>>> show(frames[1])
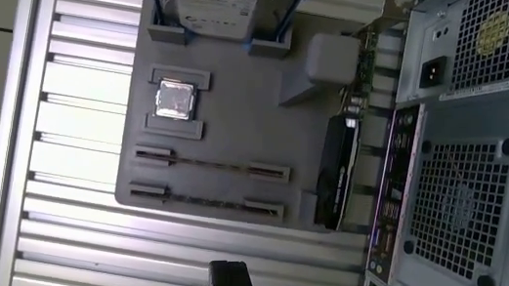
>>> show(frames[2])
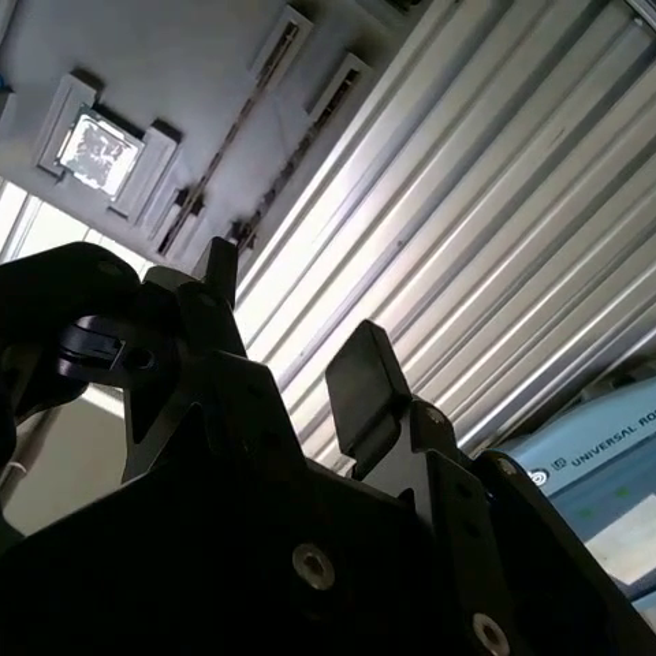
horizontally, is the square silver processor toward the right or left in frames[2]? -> left
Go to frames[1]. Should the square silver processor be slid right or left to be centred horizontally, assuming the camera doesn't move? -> right
